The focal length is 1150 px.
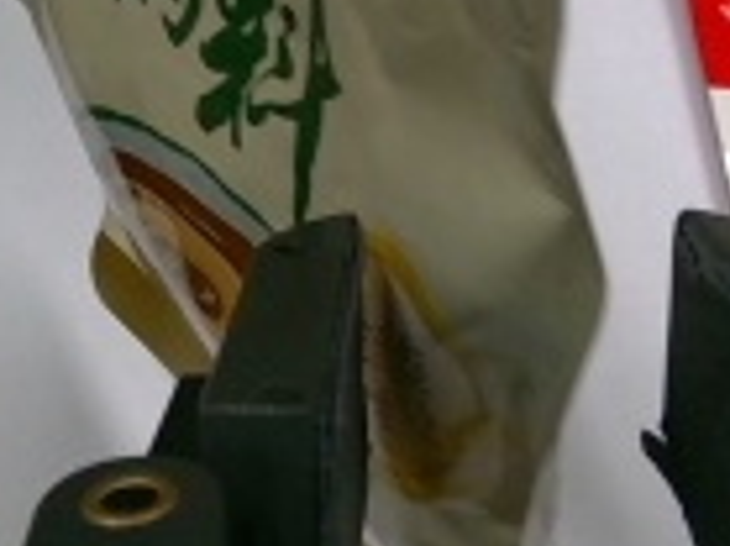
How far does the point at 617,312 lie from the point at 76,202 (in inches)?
4.67

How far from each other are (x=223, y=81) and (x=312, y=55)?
0.033 feet

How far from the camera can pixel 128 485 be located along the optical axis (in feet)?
0.229

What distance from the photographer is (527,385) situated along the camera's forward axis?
0.359 ft

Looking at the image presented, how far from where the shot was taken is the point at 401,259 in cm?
10.5

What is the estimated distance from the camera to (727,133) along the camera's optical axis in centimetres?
26.3

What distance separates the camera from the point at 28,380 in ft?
0.744

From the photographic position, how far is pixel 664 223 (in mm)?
254

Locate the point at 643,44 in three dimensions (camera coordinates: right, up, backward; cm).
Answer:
(7.1, 5.8, -28.5)

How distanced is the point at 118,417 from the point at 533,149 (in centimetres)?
14.3

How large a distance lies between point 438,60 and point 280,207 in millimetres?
26

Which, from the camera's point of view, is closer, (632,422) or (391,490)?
(391,490)

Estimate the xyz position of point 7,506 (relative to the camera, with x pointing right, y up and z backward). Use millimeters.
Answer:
(-64, -42, -212)

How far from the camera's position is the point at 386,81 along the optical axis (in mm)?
111

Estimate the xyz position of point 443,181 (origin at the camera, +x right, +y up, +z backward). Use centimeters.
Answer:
(0.8, 0.9, -10.7)

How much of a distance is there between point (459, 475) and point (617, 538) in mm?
105

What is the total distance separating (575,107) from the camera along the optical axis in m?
0.272

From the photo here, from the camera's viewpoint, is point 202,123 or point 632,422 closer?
point 202,123

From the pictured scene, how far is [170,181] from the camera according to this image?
136mm
